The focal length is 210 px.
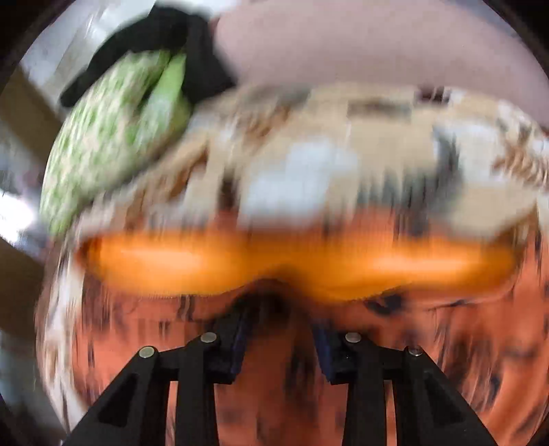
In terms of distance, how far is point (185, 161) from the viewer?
25.2 centimetres

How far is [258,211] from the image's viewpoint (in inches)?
6.75

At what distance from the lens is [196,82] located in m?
0.249

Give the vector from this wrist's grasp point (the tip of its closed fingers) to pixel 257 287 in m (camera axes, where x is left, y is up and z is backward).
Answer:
(0.015, 0.007, -0.004)

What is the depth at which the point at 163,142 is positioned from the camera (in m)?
0.268

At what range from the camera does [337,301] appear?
0.113m

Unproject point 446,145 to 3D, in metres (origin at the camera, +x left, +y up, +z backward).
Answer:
(-0.171, 0.097, -0.146)

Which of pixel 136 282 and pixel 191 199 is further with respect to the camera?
pixel 191 199

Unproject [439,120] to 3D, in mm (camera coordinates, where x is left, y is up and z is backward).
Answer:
(-183, 136, -156)

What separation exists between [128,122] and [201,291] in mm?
256

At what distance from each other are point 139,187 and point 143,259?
0.164 meters

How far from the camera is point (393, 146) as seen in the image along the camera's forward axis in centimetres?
16.2

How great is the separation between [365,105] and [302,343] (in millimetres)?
249

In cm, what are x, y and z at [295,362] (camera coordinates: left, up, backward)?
(-1.0, -6.9, -10.6)

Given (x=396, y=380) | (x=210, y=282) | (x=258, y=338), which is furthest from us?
(x=210, y=282)

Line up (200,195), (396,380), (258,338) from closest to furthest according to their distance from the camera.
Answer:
(396,380), (258,338), (200,195)

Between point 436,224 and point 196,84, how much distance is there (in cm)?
36.7

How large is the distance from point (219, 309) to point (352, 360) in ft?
0.310

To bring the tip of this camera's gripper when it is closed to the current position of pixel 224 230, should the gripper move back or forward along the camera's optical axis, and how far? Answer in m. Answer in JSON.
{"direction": "forward", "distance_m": 0.035}

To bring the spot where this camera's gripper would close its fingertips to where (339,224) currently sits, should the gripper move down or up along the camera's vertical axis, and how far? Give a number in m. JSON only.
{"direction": "up", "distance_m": 0.048}

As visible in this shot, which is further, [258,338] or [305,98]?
[305,98]

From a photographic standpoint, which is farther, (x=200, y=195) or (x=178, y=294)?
(x=200, y=195)

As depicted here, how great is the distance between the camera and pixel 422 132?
0.520ft

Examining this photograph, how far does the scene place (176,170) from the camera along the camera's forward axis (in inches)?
9.80

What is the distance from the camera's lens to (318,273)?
0.399ft

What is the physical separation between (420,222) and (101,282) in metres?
0.302

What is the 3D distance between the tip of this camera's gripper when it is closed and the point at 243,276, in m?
0.028
